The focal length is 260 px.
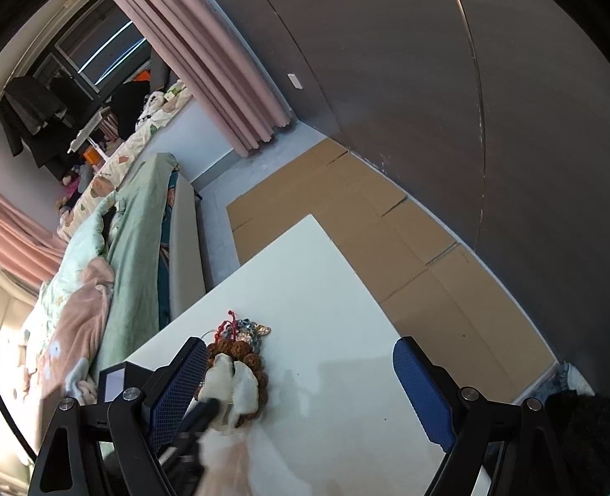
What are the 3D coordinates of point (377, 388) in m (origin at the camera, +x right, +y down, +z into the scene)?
(0.061, 0.114, 0.182)

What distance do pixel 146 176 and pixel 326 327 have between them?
4.134 feet

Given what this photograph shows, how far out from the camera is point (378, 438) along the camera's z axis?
6.19 inches

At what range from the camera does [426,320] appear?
59.9 cm

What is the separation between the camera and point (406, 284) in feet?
2.25

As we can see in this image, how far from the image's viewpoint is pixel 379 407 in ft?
0.57

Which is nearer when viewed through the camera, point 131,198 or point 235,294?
point 235,294

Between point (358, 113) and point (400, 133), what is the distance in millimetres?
220

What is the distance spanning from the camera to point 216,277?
1.09 m

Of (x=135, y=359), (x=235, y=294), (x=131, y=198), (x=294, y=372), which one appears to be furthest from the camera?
(x=131, y=198)

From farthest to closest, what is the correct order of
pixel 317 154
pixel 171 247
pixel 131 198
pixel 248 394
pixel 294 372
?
pixel 317 154 → pixel 131 198 → pixel 171 247 → pixel 294 372 → pixel 248 394

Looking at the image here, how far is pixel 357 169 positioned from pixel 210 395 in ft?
3.39

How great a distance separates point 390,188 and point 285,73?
83.3cm

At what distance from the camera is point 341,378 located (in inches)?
7.97

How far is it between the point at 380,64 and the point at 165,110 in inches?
54.34

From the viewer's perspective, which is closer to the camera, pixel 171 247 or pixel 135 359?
pixel 135 359

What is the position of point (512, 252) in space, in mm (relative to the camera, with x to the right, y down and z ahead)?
(478, -3, 453)

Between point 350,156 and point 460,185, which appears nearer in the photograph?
point 460,185

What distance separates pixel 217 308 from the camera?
1.065 ft

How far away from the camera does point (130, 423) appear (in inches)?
1.91

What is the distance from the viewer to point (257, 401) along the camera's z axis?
0.663 feet

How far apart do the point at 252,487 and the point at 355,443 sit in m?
0.12

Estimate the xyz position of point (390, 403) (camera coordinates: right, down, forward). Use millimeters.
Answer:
(69, 122, 170)
